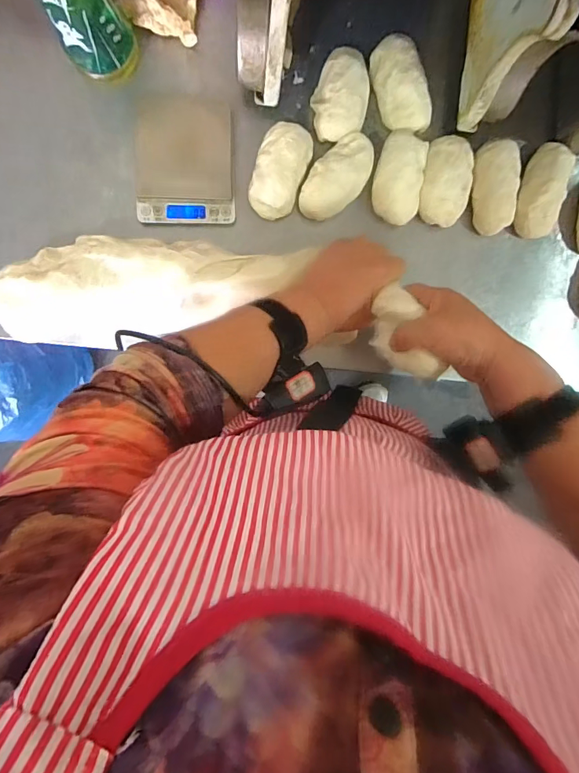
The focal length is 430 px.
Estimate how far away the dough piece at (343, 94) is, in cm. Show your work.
Opposite edges: (349, 47), (331, 143)
Physical size ≈ 10.4 cm
Size in the image = √((349 - 331)² + (143 - 47)²) = 98 px
Distance from the camera = focal length × physical size / size in the image = 430 × 10.4 / 98 = 45.6 cm
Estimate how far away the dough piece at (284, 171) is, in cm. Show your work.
Opposite edges: (297, 124), (261, 218)
Physical size ≈ 11.0 cm
Size in the image = √((297 - 261)² + (218 - 124)²) = 101 px
Distance from the camera = focal length × physical size / size in the image = 430 × 11.0 / 101 = 46.8 cm
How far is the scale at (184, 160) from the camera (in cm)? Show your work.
Opposite edges: (184, 95), (184, 225)
Physical size ≈ 14.0 cm
Size in the image = 225 - 95 = 130 px
Distance from the camera = focal length × physical size / size in the image = 430 × 14.0 / 130 = 46.3 cm
